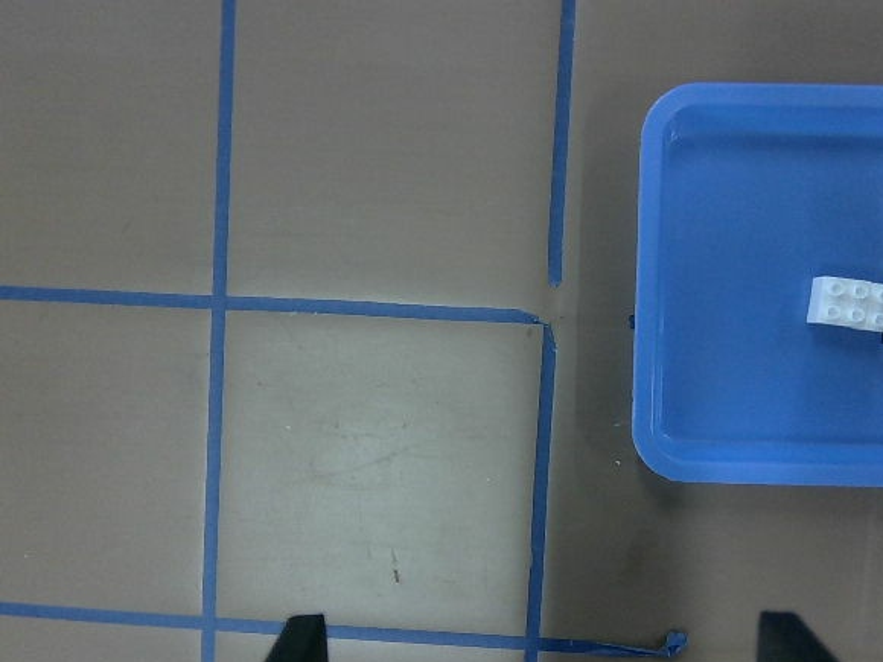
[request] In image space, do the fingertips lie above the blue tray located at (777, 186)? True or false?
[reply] false
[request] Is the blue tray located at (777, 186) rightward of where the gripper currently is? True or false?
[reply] true
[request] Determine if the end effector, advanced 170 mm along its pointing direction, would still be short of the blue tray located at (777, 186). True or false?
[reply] true
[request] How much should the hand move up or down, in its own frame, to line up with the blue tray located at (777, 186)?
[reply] 146 mm up
